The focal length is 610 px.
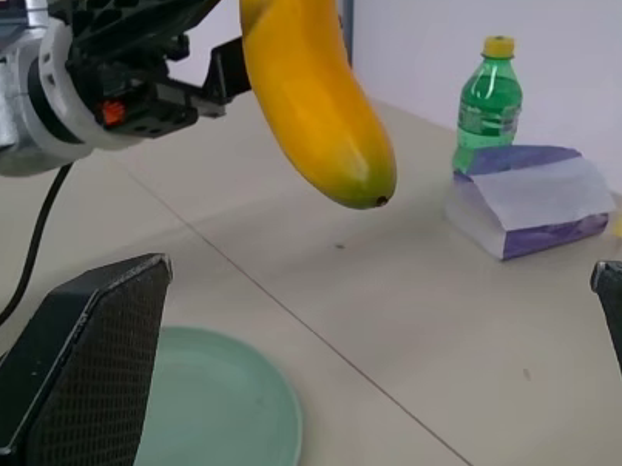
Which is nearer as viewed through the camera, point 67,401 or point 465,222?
point 67,401

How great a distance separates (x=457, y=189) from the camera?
574mm

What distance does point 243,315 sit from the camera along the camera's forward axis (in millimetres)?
483

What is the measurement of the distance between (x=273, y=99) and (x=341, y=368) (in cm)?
23.8

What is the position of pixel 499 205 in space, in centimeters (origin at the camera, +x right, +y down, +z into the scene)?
(17.0, -2.4, 55.3)

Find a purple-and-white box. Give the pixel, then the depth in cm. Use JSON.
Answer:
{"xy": [525, 196], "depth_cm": 56.5}

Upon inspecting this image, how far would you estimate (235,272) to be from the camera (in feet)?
1.76

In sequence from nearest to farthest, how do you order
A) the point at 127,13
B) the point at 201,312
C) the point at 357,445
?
the point at 127,13 → the point at 357,445 → the point at 201,312

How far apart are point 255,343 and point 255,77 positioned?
0.25 metres

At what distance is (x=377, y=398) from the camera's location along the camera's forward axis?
0.41 meters

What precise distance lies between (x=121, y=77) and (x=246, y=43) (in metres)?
0.06

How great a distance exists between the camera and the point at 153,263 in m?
0.09

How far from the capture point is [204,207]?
637 millimetres

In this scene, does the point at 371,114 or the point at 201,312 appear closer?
the point at 371,114

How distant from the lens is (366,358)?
44.0 cm

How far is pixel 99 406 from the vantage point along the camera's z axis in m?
0.07

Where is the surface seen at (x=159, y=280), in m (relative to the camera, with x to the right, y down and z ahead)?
(-0.024, 0.007, 0.095)

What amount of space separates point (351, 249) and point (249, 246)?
0.10 metres
